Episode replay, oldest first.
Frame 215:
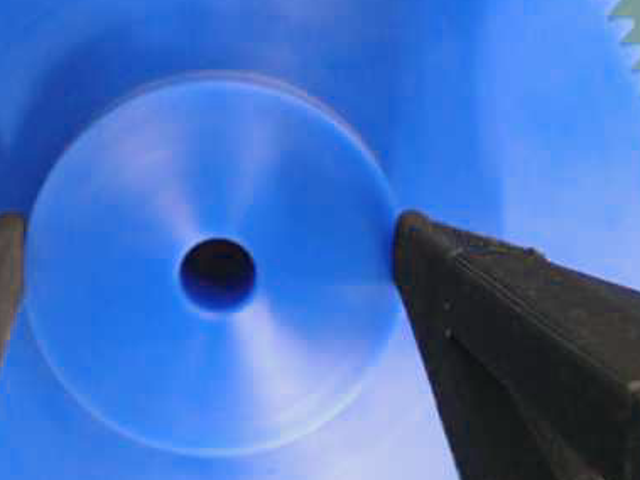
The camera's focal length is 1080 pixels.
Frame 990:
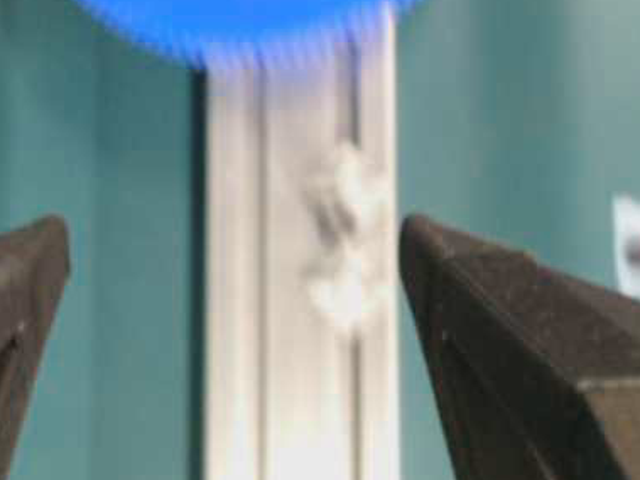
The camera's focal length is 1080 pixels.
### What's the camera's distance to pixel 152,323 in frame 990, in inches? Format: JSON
{"answer_in": 14.3}

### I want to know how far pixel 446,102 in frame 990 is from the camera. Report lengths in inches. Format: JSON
{"answer_in": 14.2}

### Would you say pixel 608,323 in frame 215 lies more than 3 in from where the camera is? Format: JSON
{"answer": true}

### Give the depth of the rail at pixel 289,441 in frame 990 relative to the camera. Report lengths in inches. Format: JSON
{"answer_in": 13.7}

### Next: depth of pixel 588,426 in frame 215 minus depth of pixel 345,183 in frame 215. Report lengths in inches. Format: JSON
{"answer_in": -3.0}

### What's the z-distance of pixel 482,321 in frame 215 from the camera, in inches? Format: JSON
{"answer_in": 4.9}

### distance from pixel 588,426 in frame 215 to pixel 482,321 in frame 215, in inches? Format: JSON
{"answer_in": 1.2}

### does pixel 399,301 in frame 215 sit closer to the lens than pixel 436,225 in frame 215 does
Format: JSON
{"answer": false}

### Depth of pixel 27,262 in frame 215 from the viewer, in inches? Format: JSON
{"answer_in": 6.8}

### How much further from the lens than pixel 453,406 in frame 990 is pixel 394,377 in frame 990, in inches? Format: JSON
{"answer_in": 8.0}

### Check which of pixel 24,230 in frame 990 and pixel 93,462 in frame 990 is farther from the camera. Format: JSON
{"answer": "pixel 93,462 in frame 990"}

